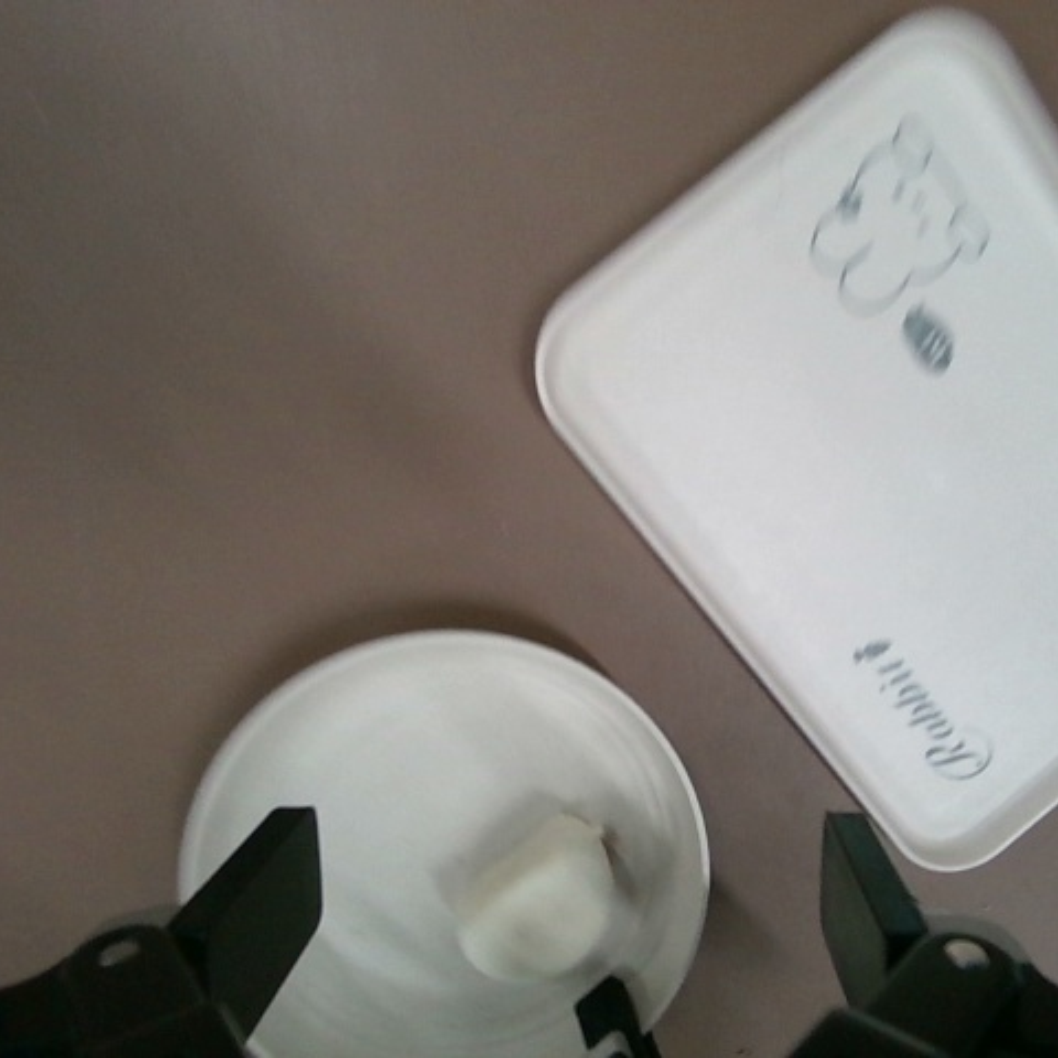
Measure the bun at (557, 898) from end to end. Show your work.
True span ≈ 7.0 cm
Opposite edges: (474, 965), (609, 857)
Apparent span = √((609 - 474)² + (965 - 857)²) = 173 px
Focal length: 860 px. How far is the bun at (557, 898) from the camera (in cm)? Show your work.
Depth = focal length × true span / apparent span = 860 × 7.0 / 173 = 34.8 cm
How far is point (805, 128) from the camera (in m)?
0.32
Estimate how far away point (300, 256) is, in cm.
30.2
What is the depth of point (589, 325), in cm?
31.6
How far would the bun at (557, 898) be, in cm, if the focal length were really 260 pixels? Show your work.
Depth = focal length × true span / apparent span = 260 × 7.0 / 173 = 10.5 cm
